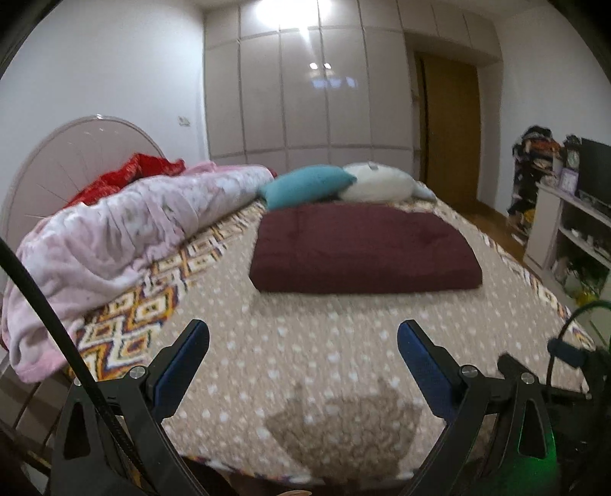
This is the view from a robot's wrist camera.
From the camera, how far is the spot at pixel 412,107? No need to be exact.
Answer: 1814 millimeters
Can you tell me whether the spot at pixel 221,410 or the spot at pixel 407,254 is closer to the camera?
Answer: the spot at pixel 221,410
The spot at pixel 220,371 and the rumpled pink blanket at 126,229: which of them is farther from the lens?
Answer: the rumpled pink blanket at 126,229
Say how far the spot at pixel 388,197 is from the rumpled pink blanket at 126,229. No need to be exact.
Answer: 1070 millimeters
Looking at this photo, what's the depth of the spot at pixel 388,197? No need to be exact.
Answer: 1047 millimeters
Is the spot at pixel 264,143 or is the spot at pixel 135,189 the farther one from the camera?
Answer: the spot at pixel 264,143
